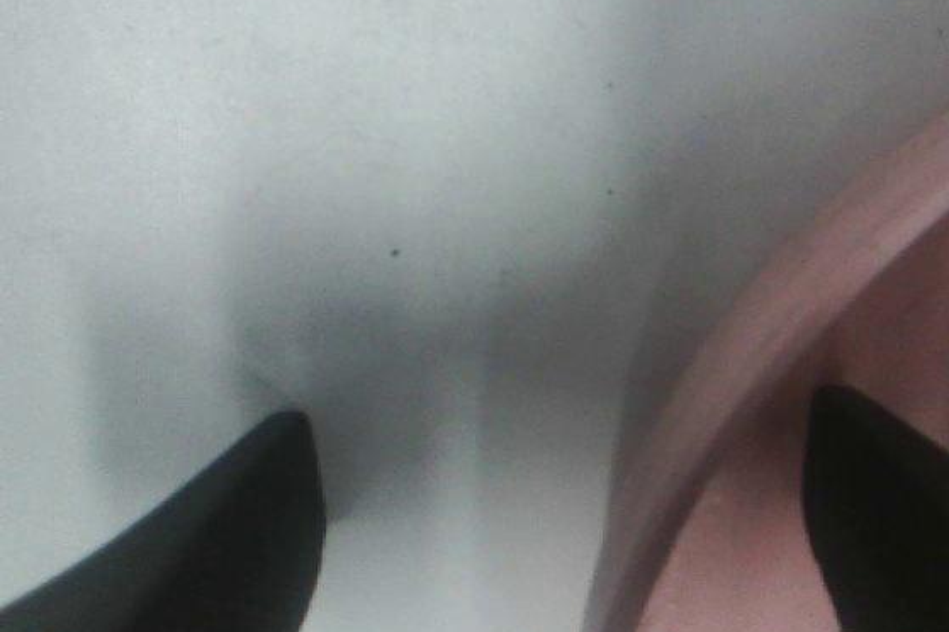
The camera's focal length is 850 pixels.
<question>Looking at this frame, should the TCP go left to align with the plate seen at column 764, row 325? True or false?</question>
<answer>False.</answer>
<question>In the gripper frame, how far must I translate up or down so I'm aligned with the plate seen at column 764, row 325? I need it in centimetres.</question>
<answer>2.1 cm up.</answer>
